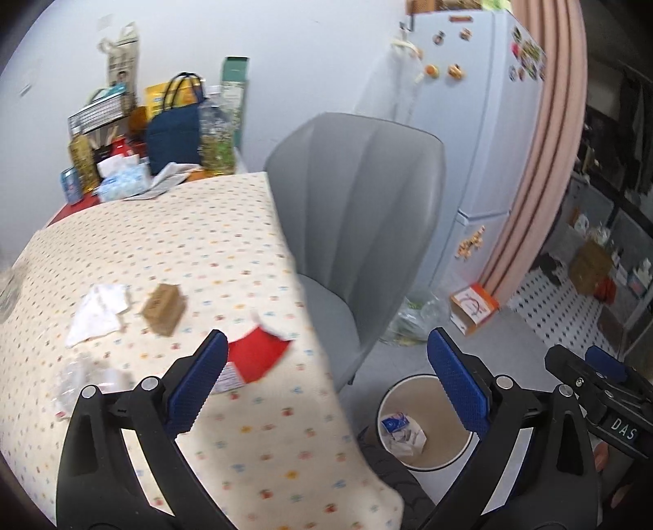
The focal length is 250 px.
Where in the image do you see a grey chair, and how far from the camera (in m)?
(359, 211), 0.581 m

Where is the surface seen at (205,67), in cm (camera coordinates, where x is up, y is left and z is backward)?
(72.6, 45.4, -64.9)

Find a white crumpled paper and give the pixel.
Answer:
[100,311]

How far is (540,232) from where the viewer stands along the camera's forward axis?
0.877m

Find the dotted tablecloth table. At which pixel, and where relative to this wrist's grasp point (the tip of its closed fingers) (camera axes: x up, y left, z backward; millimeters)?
(163, 228), offset (91, 277, -232)

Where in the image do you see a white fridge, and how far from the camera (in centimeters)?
(481,134), 67.5 centimeters

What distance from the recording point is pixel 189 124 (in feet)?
1.686

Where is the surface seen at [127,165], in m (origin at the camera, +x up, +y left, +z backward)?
(0.235, 0.487, -0.438)

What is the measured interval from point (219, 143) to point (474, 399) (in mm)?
634

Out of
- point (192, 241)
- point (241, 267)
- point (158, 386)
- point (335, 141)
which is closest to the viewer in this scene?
point (158, 386)

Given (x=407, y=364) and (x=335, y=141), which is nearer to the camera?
(x=335, y=141)

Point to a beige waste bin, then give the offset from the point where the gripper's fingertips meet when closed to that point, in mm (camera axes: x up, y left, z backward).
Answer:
[424,424], offset (-459, -298, -469)

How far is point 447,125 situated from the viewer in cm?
79.2

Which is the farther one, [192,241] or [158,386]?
[192,241]

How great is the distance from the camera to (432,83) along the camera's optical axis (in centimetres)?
76.6

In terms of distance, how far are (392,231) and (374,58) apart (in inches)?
36.53

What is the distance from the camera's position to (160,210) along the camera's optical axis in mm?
412

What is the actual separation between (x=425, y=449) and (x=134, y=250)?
0.854 metres

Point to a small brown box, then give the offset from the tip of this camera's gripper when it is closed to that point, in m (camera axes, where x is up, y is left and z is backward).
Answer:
(163, 308), offset (-0.011, 0.157, -0.073)

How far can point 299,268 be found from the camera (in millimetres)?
740

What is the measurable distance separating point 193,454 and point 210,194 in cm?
46.0

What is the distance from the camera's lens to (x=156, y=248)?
320 mm

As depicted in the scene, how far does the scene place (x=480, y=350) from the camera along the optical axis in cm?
103.5
